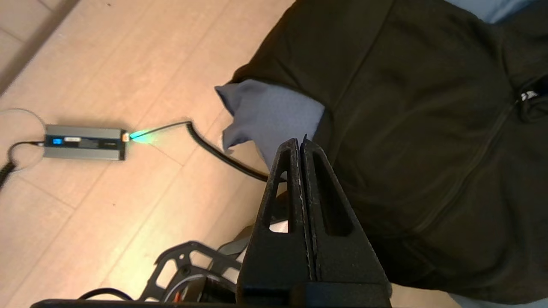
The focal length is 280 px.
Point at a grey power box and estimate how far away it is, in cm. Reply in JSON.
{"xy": [75, 142], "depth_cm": 87.0}
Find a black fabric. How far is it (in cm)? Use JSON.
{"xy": [417, 74], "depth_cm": 43.1}
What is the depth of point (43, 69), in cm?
90.1
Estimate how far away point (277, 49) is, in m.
0.44
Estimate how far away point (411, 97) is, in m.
0.43
